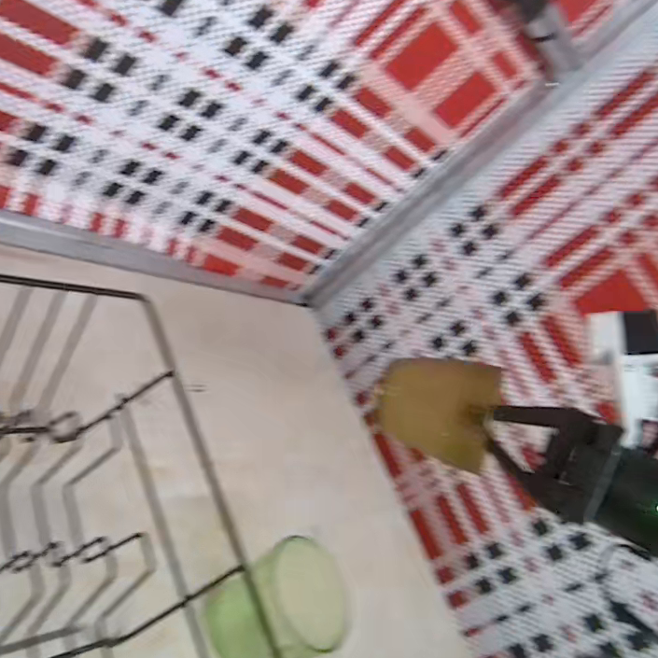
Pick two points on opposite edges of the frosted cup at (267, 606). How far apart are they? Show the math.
Physical span ~ 11.3 cm
Edge pixels: (206, 626), (342, 584)
Span in pixels = sqrt((342 - 206)**2 + (626 - 584)**2) = 142 px
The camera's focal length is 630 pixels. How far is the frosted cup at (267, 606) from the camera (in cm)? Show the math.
Distance from the camera = focal length * physical span / span in pixels = 630 * 11.3 / 142 = 50.1 cm
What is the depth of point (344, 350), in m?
0.982
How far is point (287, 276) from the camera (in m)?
0.948
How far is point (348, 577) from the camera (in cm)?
67.3
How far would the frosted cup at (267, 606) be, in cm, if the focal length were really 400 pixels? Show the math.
Distance from the camera = focal length * physical span / span in pixels = 400 * 11.3 / 142 = 31.8 cm
